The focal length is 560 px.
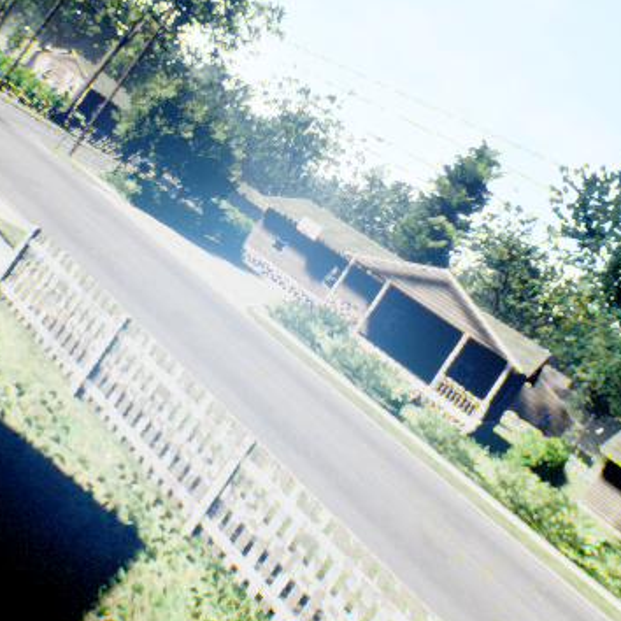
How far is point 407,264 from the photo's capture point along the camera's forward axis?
3089cm

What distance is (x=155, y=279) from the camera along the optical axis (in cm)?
1710

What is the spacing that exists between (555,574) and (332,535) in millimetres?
12811

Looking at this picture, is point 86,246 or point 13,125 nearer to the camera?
point 86,246

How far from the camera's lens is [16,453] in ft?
19.9

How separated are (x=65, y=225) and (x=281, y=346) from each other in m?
8.46

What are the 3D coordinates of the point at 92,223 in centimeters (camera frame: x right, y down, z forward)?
(-735, -298, 1848)

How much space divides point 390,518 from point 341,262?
27.4 meters

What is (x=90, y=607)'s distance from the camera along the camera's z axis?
5057 millimetres

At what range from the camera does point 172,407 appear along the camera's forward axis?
733 cm

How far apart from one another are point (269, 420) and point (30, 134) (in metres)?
24.4

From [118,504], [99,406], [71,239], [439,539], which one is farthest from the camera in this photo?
[71,239]

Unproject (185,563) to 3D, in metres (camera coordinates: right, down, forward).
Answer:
(-1.32, 2.59, 6.36)

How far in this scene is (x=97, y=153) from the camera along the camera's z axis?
4354cm

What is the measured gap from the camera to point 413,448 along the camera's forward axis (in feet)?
62.9

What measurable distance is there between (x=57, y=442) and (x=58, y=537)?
4.81 feet

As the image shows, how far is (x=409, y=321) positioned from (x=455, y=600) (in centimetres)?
2617

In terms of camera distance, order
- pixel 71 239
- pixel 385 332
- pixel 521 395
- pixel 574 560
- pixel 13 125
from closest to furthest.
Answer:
pixel 71 239 < pixel 574 560 < pixel 13 125 < pixel 385 332 < pixel 521 395

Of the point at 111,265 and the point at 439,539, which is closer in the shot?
the point at 439,539

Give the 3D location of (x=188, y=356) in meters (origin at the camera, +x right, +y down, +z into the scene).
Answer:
(-2.70, 0.95, 12.69)

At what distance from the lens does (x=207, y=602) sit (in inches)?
242

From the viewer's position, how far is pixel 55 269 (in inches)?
333

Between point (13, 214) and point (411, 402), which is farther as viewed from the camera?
point (411, 402)
